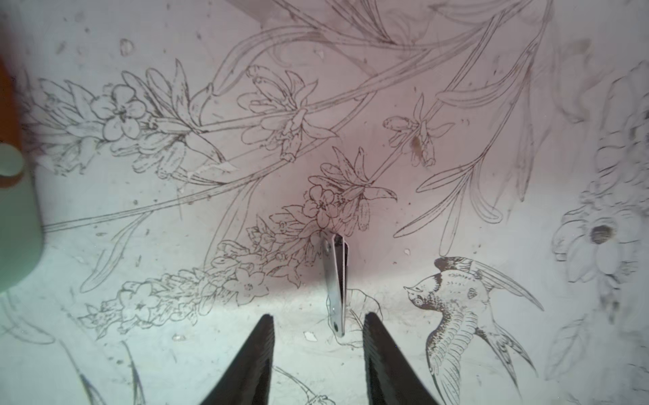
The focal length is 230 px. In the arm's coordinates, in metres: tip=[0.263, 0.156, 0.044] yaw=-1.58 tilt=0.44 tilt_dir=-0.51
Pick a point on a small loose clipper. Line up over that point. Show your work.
Small loose clipper: pixel (335, 285)
Where the gripper would land: (306, 287)
Error right in the image ~ 0.016 m
Error up in the image ~ 0.002 m
Image right, in the arm's axes = (cos(yaw), sin(yaw)) = (cos(-1.58), sin(-1.58)) = (-0.009, -1.000)
Image up, in the arm's axes = (-sin(yaw), cos(yaw)) = (1.000, -0.009)
Move = error right * image right + error up * image up = 0.016 * (-0.009, -1.000) + 0.002 * (1.000, -0.009) = (0.002, -0.016) m
Target = tip + move = (0.263, 0.156) + (0.002, -0.016) = (0.265, 0.140) m
Distance to move = sqrt(0.002**2 + (-0.016)**2) = 0.016 m
Lined up before the move (within 0.02 m)? 0.016 < 0.02, so yes
